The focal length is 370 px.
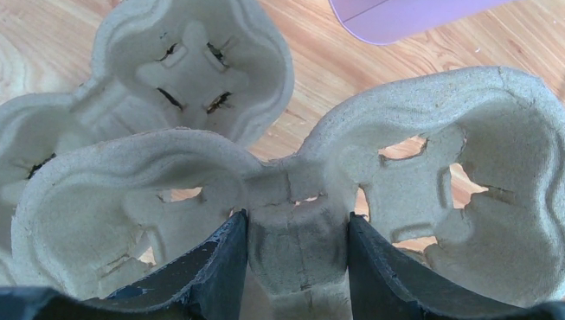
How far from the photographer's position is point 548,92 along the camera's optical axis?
0.398ft

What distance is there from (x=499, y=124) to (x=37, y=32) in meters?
0.282

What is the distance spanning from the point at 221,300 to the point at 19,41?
0.839 feet

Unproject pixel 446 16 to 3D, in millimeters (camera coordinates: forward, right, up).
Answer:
(262, 116, 101)

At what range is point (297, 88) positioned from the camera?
323mm

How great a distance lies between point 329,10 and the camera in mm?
328

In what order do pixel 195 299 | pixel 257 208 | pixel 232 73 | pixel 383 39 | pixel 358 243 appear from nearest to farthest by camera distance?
pixel 195 299, pixel 358 243, pixel 257 208, pixel 232 73, pixel 383 39

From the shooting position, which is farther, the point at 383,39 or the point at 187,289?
the point at 383,39

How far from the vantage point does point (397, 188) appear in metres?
0.155

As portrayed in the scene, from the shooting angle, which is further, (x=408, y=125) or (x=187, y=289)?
(x=408, y=125)

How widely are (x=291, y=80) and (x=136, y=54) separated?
9.5 cm

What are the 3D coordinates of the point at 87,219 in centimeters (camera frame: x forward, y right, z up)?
(14.8, -7.6, -2.3)

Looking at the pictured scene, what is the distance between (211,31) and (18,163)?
0.454 feet

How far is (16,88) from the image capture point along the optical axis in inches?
10.12

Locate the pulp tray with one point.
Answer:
(447, 137)

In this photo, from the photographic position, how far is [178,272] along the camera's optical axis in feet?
0.283

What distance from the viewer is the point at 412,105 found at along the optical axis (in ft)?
0.406

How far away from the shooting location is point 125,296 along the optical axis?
0.070 m
